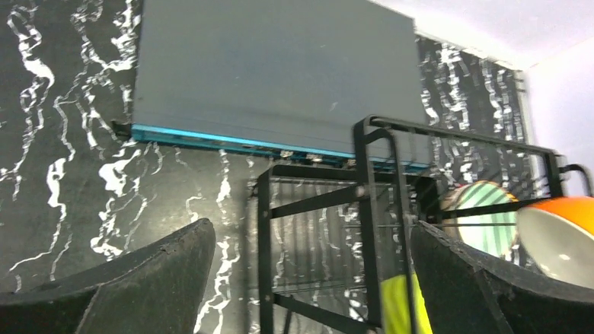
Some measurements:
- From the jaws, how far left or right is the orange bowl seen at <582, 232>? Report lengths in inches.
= 7 to the right
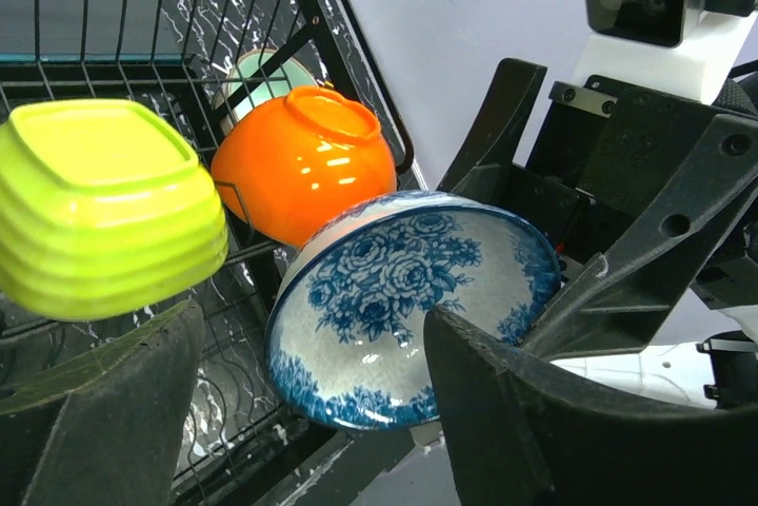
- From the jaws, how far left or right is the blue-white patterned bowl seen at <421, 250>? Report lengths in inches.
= 2 to the right
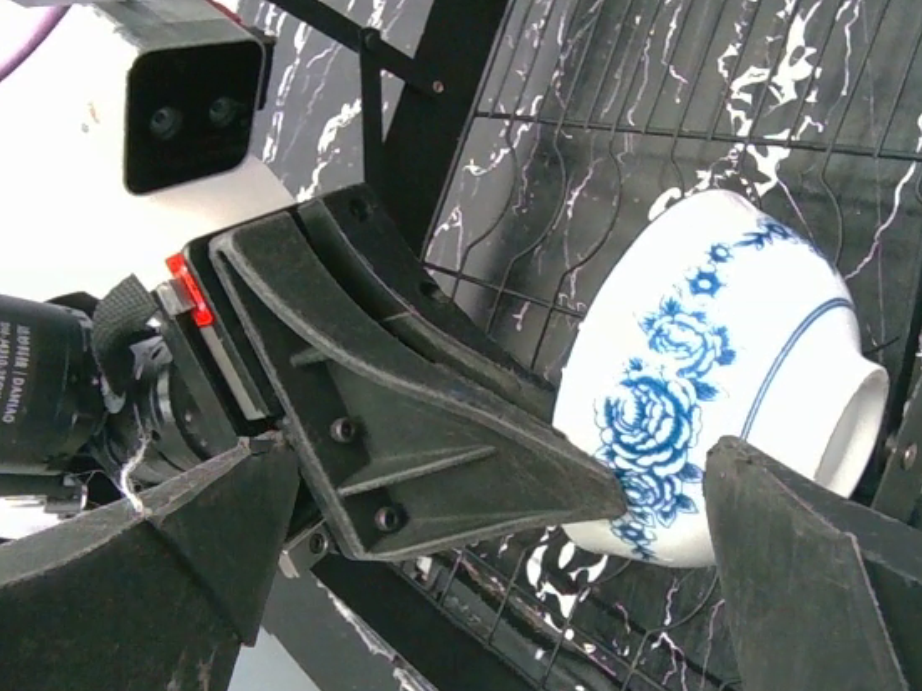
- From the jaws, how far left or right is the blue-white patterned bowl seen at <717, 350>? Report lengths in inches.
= 2 to the right
